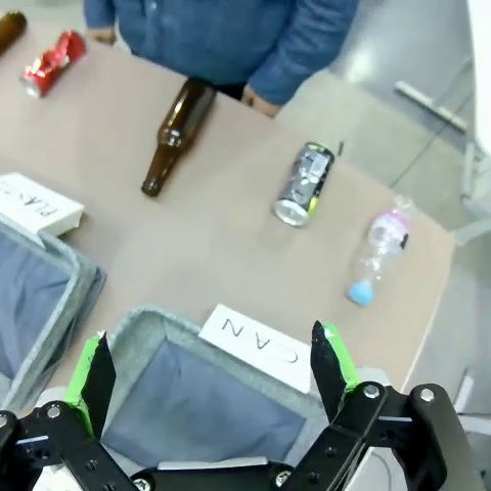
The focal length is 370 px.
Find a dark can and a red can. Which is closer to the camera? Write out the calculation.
Dark can: at (304, 184), depth ≈ 47.5 cm
Red can: at (53, 61), depth ≈ 52.9 cm
Comparison: 47.5 < 52.9
Closer: dark can
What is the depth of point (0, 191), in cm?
42.2
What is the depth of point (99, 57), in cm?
57.8
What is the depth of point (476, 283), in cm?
141.1
